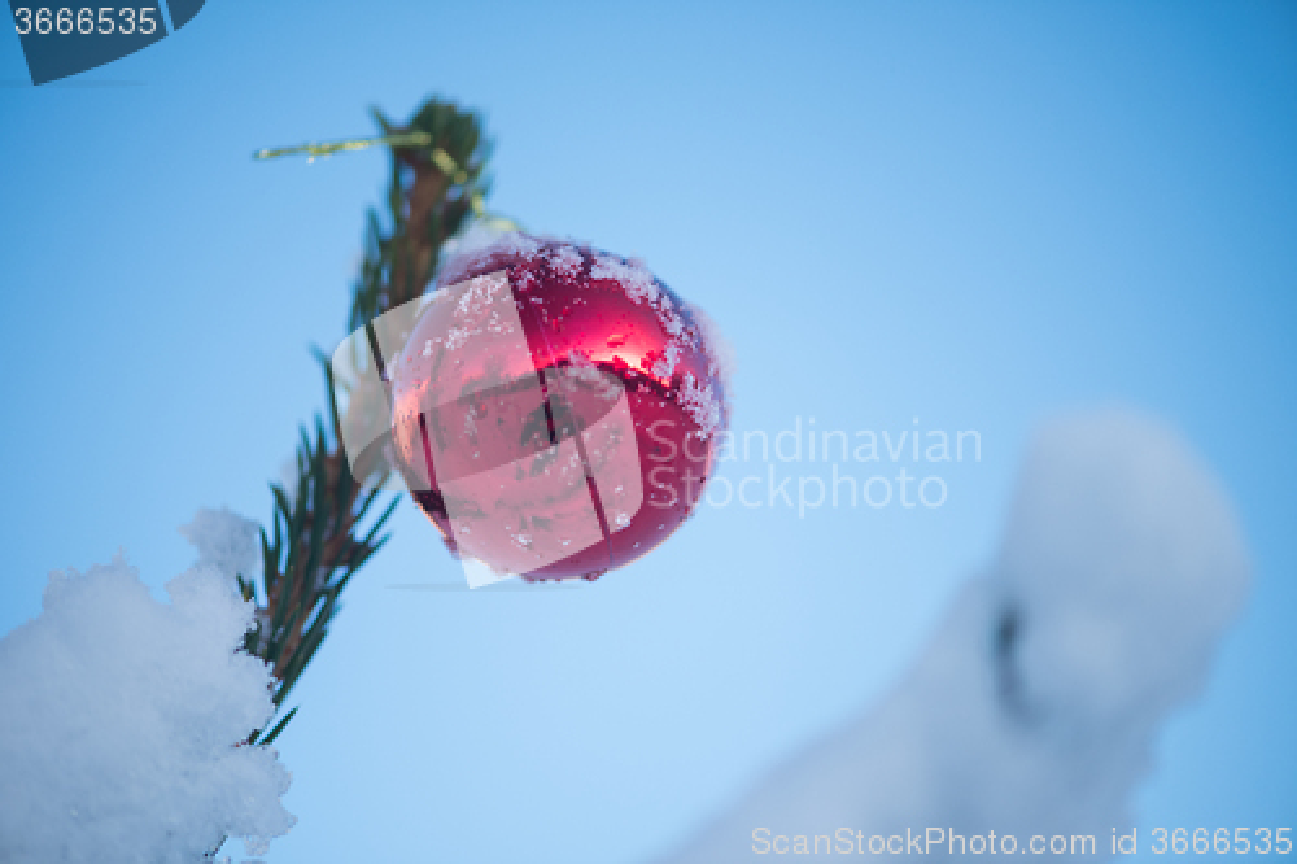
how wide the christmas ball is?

6.0 centimetres

